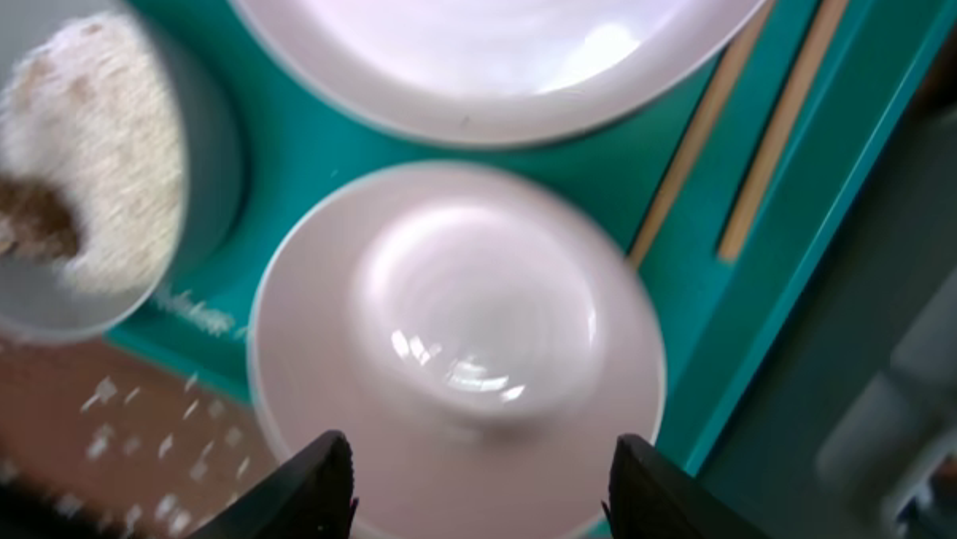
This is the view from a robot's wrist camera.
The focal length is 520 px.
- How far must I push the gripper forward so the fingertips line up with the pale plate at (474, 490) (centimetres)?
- Still 5.2 centimetres.
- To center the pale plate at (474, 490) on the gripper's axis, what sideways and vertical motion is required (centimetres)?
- It's 0.2 centimetres left and 6.5 centimetres down.
